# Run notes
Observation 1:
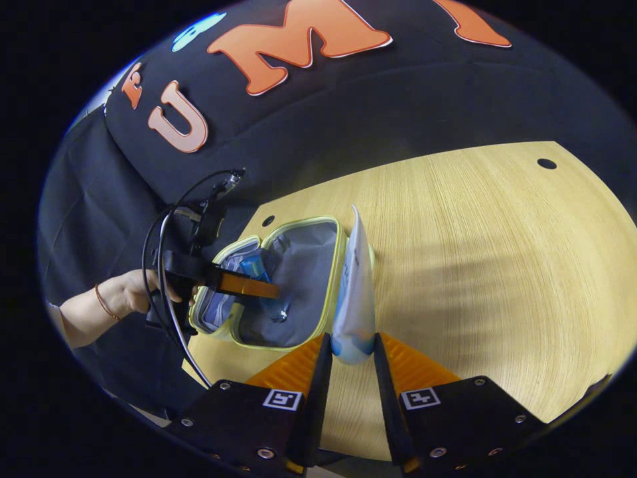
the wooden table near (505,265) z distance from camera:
0.232 m.
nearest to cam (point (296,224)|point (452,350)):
Point (452,350).
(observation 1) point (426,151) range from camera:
0.486 m.
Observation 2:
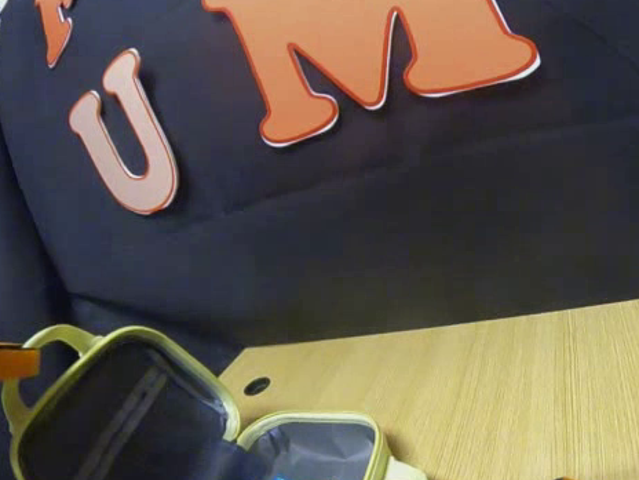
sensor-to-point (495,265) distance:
0.579 m.
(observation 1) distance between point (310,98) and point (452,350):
0.625 m.
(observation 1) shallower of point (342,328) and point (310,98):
Point (342,328).
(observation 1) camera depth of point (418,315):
0.268 m.
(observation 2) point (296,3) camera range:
0.488 m.
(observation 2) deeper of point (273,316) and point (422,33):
Point (273,316).
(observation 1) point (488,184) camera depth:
0.345 m.
